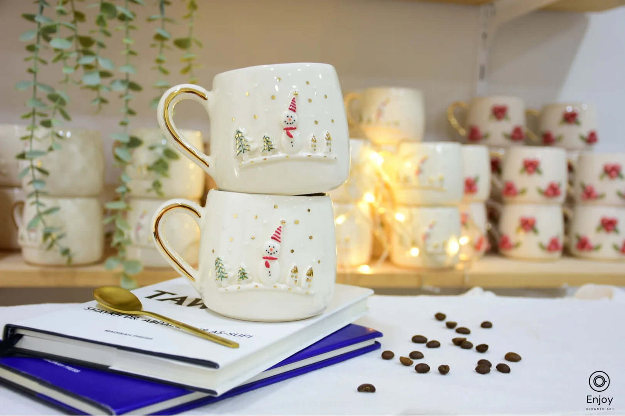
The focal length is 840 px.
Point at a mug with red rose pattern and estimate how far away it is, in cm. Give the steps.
Position in the image: (491, 120)
Endpoints: (447, 117), (524, 124)
Apparent size = √((524 − 447)² + (124 − 117)²) = 77 px
Physical size ≈ 11.5 cm
Depth = focal length × physical size ÷ apparent size = 840 × 11.5 ÷ 77 = 125.5 cm
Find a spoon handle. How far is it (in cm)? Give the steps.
Position in the image: (192, 329)
Endpoints: (142, 310), (237, 347)
Apparent size = √((237 − 142)² + (347 − 310)²) = 102 px
Physical size ≈ 6.3 cm
Depth = focal length × physical size ÷ apparent size = 840 × 6.3 ÷ 102 = 51.9 cm
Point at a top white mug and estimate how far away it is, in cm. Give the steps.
Position in the image: (268, 128)
Endpoints: (157, 113), (347, 138)
Apparent size = √((347 − 157)² + (138 − 113)²) = 192 px
Physical size ≈ 13.1 cm
Depth = focal length × physical size ÷ apparent size = 840 × 13.1 ÷ 192 = 57.3 cm
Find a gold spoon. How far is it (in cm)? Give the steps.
Position in the image: (136, 307)
Endpoints: (93, 290), (238, 347)
Apparent size = √((238 − 93)² + (347 − 290)²) = 156 px
Physical size ≈ 10.7 cm
Depth = focal length × physical size ÷ apparent size = 840 × 10.7 ÷ 156 = 57.6 cm
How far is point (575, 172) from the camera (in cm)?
124.4
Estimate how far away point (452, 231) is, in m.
1.085
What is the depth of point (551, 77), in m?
1.372
